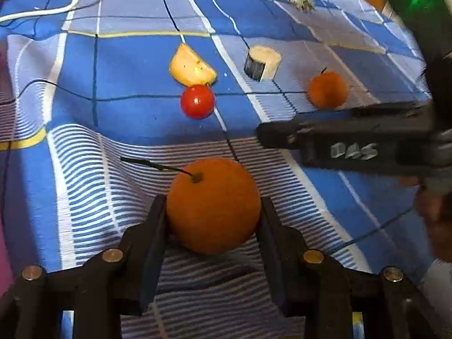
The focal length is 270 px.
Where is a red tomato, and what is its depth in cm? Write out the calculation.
Location: (197, 101)
Edge pixels: (179, 102), (214, 102)
Size in the image = 214 − 179 = 35 px
Actual size ≈ 2.6 cm
Distance = focal length × actual size ÷ size in the image = 270 × 2.6 ÷ 35 = 20.1 cm
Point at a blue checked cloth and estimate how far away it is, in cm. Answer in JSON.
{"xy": [124, 70], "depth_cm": 22.9}
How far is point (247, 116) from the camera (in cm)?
22.1
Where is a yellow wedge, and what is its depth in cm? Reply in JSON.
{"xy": [192, 65], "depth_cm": 22.2}
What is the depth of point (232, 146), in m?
0.194
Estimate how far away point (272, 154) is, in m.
0.196
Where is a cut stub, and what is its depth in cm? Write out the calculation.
Location: (262, 63)
Edge pixels: (246, 59), (278, 67)
Size in the image = √((278 − 246)² + (67 − 59)²) = 33 px
Actual size ≈ 3.2 cm
Distance = focal length × actual size ÷ size in the image = 270 × 3.2 ÷ 33 = 26.2 cm
